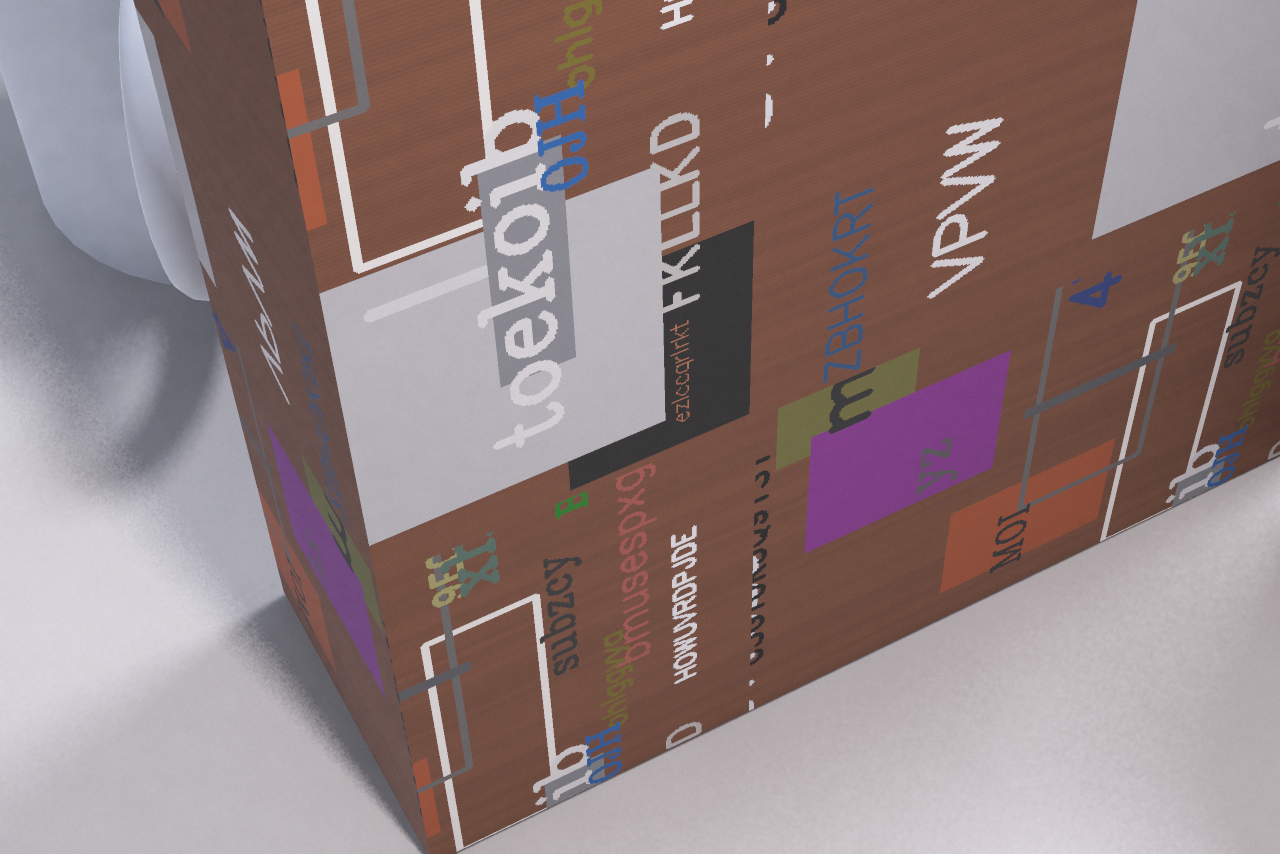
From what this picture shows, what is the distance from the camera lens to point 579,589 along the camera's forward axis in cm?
25.0

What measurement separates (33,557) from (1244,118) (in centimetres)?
19.1

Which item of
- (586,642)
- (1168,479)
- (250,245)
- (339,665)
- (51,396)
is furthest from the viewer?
(51,396)

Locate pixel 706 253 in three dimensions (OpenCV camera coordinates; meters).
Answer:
(0.007, -0.019, 0.220)

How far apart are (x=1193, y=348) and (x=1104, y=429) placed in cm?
1.7

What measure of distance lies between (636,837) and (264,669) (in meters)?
0.06

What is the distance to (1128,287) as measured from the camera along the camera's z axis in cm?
26.7

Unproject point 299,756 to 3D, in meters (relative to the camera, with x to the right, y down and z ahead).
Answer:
(-0.049, 0.047, 0.289)

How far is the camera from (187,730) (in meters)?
0.29

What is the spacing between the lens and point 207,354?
34.4 centimetres

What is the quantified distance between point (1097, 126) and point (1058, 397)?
0.159 ft

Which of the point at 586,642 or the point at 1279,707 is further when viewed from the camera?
the point at 1279,707

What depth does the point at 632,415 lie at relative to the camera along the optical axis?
232mm

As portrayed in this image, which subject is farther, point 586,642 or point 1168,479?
point 1168,479

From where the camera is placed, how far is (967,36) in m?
0.22

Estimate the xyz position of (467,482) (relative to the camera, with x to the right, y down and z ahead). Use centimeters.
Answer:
(-1.9, 0.6, 22.5)

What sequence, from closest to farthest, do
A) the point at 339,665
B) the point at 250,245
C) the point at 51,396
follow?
the point at 250,245, the point at 339,665, the point at 51,396

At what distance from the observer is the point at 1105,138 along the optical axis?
24.2 centimetres

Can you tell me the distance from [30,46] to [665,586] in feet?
0.48

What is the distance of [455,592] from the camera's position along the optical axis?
23.8 centimetres

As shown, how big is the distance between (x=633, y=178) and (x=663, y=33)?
0.02 metres

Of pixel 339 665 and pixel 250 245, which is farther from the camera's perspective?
pixel 339 665

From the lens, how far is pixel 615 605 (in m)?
0.26
